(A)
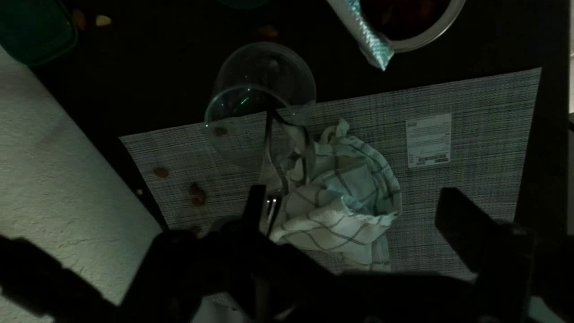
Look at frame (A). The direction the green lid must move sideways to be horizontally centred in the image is right.
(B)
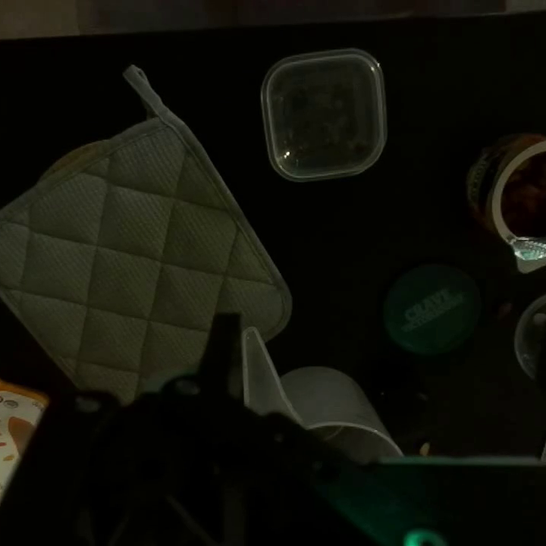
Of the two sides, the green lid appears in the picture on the right.
